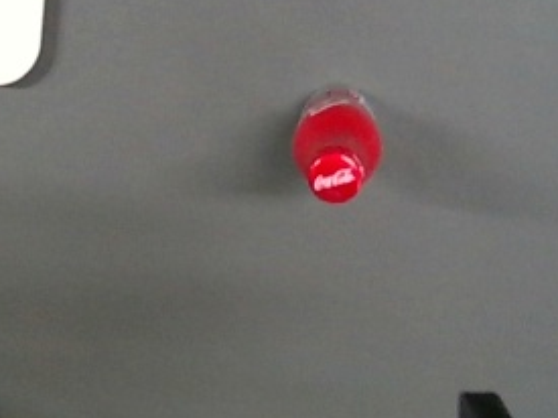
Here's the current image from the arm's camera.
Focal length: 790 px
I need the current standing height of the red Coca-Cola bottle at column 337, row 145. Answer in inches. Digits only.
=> 7.0
